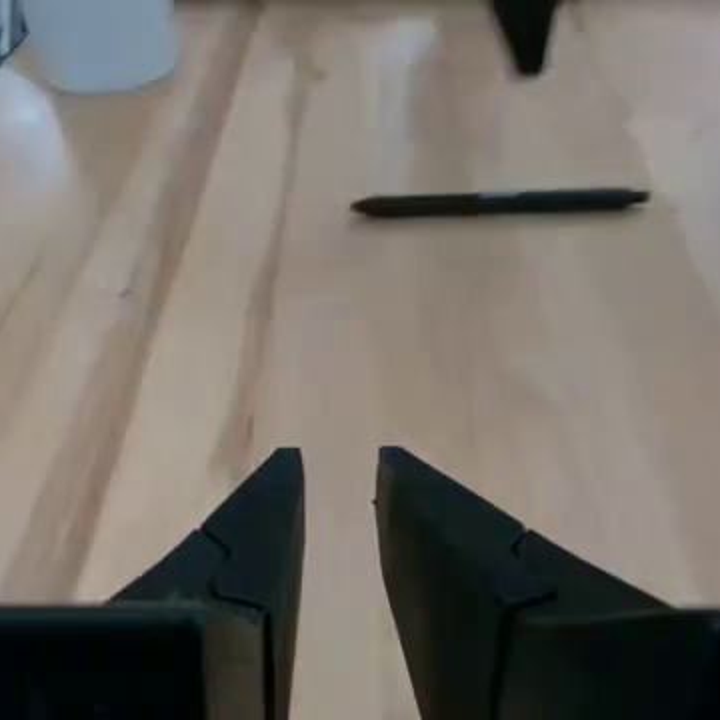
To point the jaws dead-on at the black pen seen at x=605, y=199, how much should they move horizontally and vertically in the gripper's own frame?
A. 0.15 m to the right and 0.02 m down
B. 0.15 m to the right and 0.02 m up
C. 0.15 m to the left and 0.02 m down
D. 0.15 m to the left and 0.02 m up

B. 0.15 m to the right and 0.02 m up

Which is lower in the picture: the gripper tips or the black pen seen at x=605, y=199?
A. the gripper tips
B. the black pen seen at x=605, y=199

A. the gripper tips

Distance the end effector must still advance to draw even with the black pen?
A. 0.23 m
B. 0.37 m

A. 0.23 m

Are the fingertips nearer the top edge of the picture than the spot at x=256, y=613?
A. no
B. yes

B. yes

